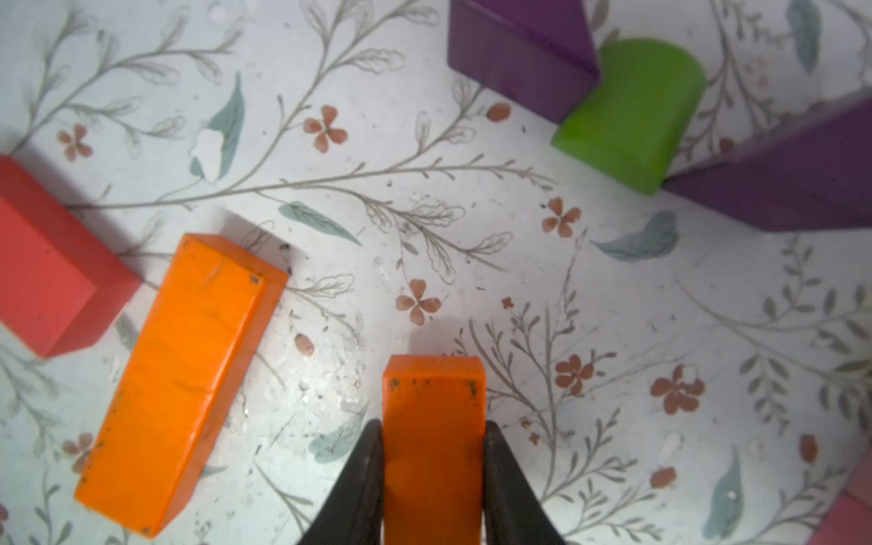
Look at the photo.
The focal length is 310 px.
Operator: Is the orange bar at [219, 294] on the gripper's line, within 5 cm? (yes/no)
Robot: No.
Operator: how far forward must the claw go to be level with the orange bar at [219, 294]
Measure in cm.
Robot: 1.7 cm.
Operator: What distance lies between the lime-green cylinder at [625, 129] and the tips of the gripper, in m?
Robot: 0.101 m.
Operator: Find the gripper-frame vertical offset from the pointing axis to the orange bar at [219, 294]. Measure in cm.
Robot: 3.9 cm up.
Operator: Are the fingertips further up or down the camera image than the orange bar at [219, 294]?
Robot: Down.
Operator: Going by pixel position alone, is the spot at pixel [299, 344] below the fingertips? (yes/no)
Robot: No.
